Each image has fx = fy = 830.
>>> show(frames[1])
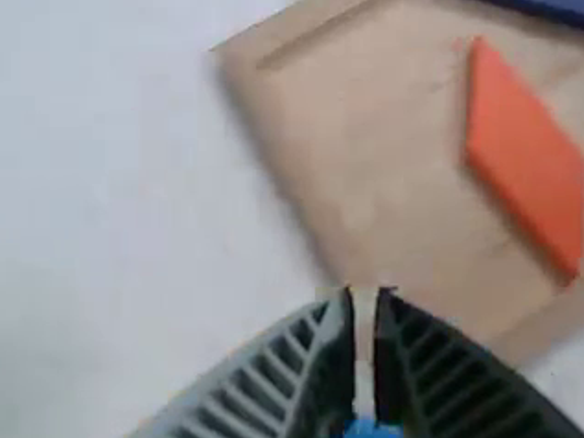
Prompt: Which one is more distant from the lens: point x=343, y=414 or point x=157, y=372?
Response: Point x=157, y=372.

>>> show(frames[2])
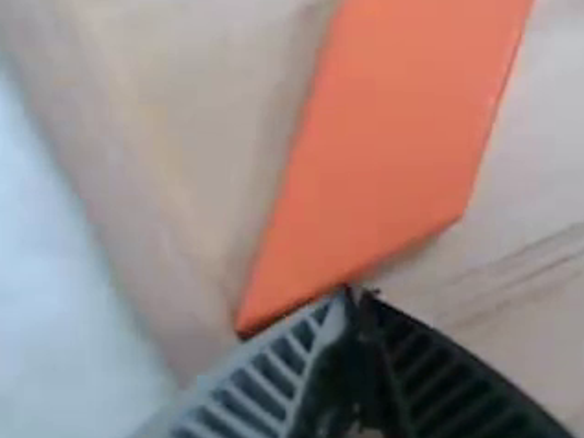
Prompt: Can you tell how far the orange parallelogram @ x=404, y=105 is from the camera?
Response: 0.13 metres.

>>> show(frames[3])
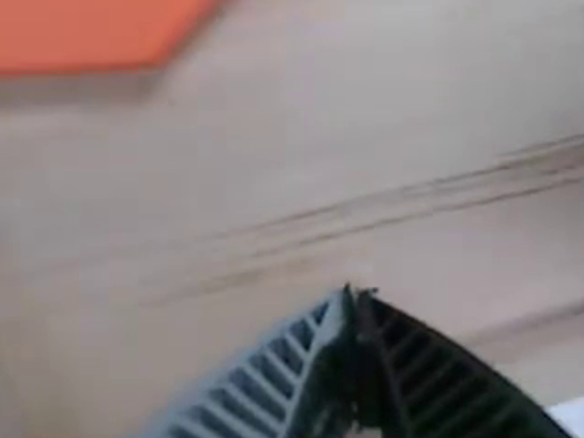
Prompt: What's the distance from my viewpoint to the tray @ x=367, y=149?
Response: 0.13 metres.

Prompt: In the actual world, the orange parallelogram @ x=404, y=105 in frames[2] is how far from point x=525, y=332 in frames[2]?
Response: 0.04 metres.

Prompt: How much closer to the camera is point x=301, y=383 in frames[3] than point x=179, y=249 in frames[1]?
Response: 0.15 metres.

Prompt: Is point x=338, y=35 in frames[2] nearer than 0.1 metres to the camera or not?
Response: Nope.

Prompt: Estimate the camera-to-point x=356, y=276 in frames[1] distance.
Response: 0.25 metres.

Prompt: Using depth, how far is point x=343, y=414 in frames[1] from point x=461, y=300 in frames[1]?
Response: 0.13 metres.

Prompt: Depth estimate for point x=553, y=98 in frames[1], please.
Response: 0.25 metres.

